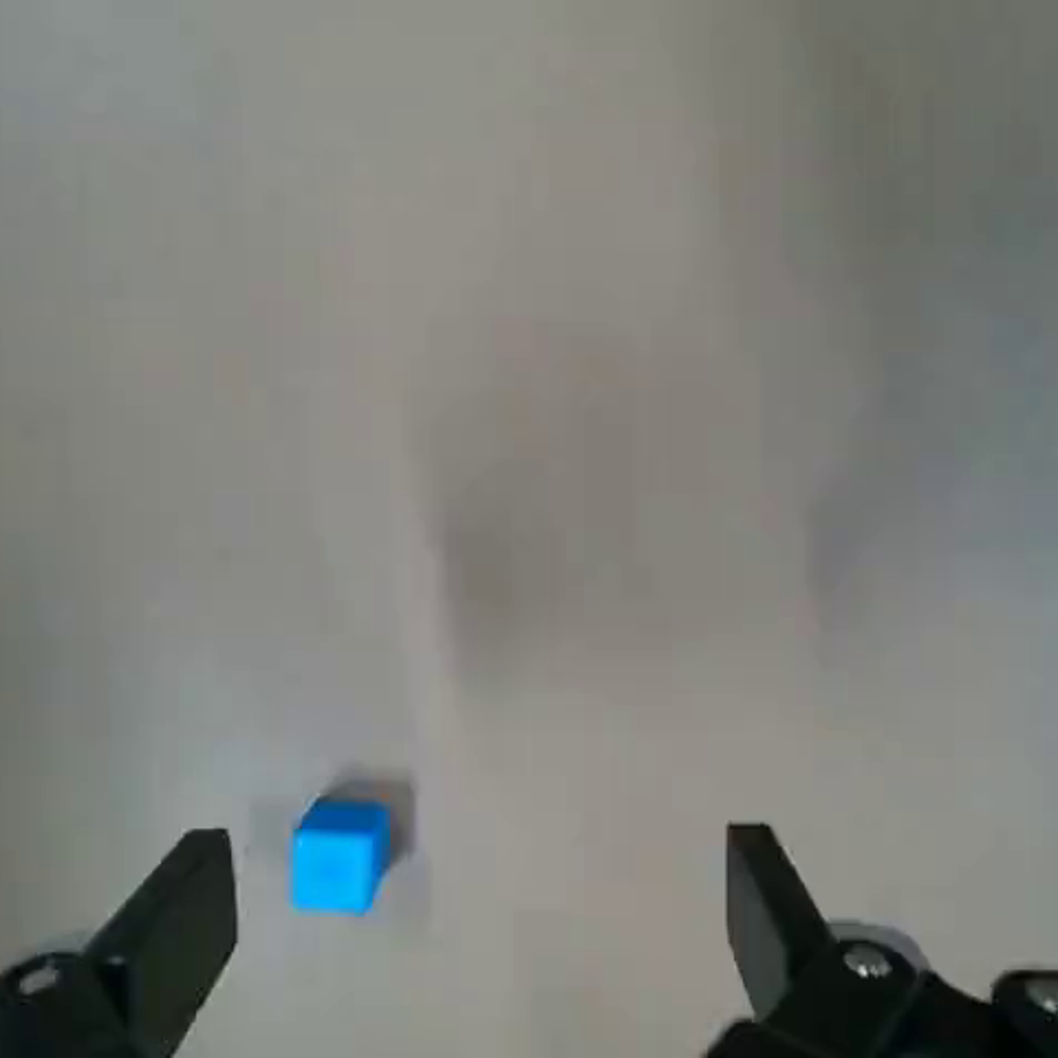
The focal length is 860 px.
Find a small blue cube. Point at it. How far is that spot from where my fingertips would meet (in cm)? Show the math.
Where the fingertips would meet: pixel (487, 831), depth ≈ 15.6 cm
Small blue cube: pixel (342, 836), depth ≈ 20.7 cm
Ahead = object depth - fingertip depth = 20.7 - 15.6 = 5.1 cm
Right of the fingertips ≈ -3.8 cm
Down from the fingertips ≈ 1.9 cm
Distance = √(ahead² + right² + down²) = √(5.1² + (-3.8)² + 1.9²) = 6.6 cm
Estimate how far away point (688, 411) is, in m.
0.219
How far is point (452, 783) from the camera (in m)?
0.225
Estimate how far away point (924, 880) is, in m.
0.229
